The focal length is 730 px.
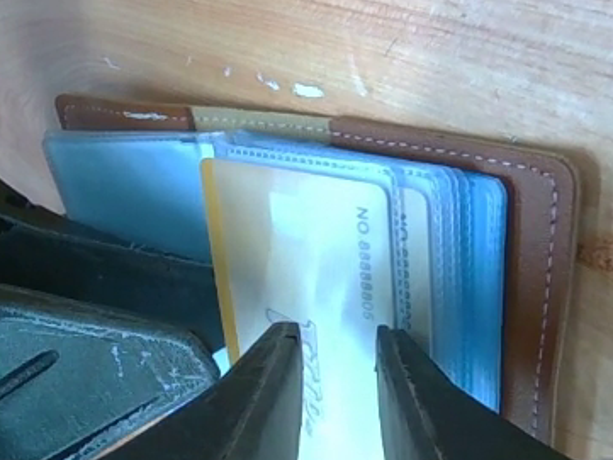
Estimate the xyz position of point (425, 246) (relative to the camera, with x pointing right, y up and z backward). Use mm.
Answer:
(23, -3, -140)

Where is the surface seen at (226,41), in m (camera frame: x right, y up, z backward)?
(-0.018, 0.044, -0.174)

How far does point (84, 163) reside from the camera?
194 mm

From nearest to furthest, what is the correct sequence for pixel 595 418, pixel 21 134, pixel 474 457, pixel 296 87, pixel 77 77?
pixel 474 457 → pixel 595 418 → pixel 296 87 → pixel 77 77 → pixel 21 134

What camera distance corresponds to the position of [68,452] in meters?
0.169

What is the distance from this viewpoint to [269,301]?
171 mm

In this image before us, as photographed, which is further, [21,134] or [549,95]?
[21,134]

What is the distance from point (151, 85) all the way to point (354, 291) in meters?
0.089

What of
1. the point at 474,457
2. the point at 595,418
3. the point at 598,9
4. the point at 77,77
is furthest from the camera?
the point at 77,77

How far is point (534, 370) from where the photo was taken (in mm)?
136

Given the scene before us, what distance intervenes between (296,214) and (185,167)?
0.033 metres

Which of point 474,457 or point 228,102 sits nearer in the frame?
point 474,457

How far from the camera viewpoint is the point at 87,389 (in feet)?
0.533

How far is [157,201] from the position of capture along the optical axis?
0.609 feet

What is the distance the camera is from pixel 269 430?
0.320ft

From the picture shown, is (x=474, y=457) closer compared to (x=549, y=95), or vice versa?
(x=474, y=457)

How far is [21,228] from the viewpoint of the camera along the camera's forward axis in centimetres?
19.8

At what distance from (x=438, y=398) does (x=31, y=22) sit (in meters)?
0.197

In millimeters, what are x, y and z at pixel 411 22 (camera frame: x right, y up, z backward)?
(20, 38, -135)

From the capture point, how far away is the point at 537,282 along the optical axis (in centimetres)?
12.9

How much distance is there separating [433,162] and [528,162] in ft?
0.066

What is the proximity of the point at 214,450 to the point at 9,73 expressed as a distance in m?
0.219

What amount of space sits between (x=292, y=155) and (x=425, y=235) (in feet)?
0.113
